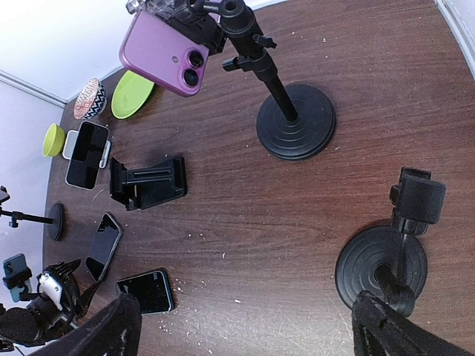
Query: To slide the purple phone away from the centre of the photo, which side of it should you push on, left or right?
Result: right
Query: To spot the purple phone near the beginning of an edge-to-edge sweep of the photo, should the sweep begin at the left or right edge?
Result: left
